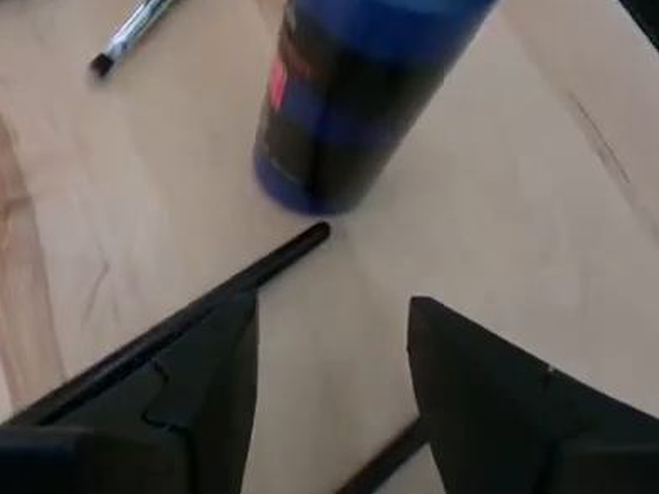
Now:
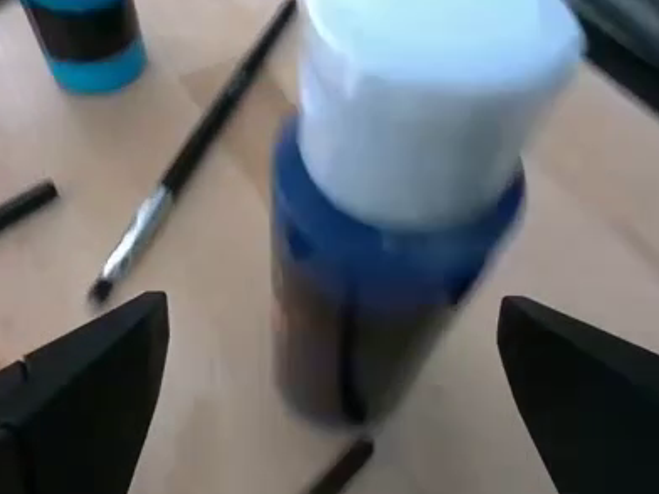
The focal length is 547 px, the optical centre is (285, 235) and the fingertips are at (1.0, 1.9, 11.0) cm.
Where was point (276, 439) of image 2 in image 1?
[245, 213]
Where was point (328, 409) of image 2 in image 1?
[298, 175]
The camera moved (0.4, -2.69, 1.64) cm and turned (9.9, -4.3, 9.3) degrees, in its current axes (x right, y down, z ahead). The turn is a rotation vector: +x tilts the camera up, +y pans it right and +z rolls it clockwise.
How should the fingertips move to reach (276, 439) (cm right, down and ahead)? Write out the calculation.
In image 1: (245, 213)
Lens distortion: small
Without the rotation = (245, 213) rotated by (-9.9, 4.3, -9.3) degrees = (291, 311)
Parallax in y = 311 - 439 = -128 px
Pixels from centre = 311 - 235 = 76 px
Depth = (focal length * move down - pixels from centre * move ahead) / parallax = (547 * (-2.69) - 76 * 1.64) / (-128) = (-1471.43 - 124.64) / (-128) = -1596.07 / (-128) = 12.5 cm
Right of the camera = (x - centre x) * depth / focal length = (276 - 285) * 12.5 / 547 = -0.2 cm
Down from the camera = (y - centre y) * depth / focal length = (439 - 235) * 12.5 / 547 = 4.7 cm
From the fingertips = (right, down, depth) - fingertips = (-0.2, 4.7, 12.5) - (1.0, 1.9, 11.0) = (-1.2, 2.8, 1.5) cm
If I closed now, would that point be between the fingertips? no
